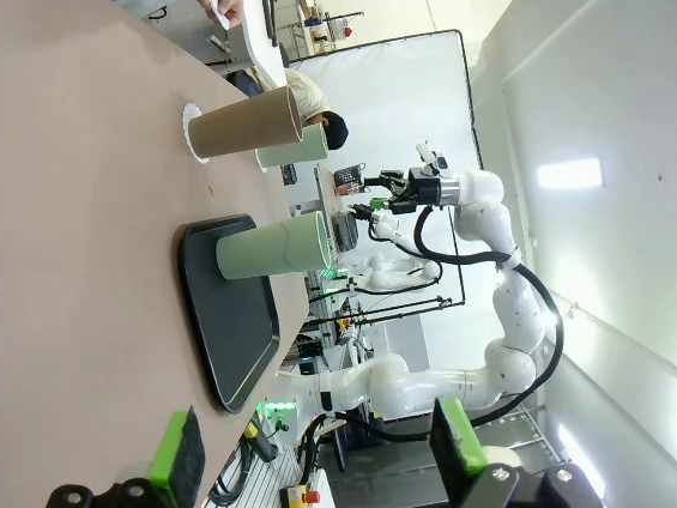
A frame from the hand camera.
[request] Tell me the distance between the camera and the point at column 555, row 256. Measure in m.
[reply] Roughly 3.50 m.
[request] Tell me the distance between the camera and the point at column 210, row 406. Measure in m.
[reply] Roughly 0.51 m.
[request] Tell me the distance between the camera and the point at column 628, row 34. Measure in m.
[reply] Roughly 1.84 m.
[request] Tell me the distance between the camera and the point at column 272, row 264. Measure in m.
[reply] Roughly 0.61 m.
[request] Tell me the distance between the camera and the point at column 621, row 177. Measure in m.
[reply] Roughly 2.30 m.
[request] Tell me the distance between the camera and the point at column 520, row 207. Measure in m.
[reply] Roughly 4.18 m.
